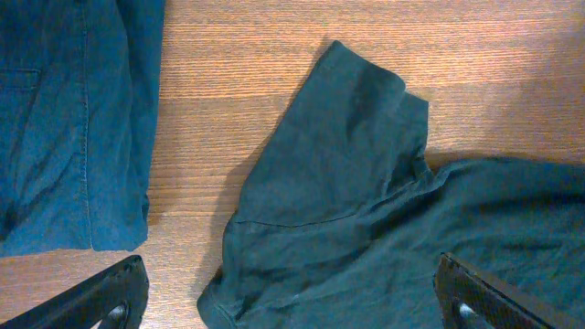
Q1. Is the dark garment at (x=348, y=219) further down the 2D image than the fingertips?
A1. No.

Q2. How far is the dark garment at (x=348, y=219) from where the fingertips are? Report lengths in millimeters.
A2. Approx. 181 millimeters.

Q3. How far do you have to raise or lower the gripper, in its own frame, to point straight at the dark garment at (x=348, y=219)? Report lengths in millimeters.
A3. 90 millimeters down.

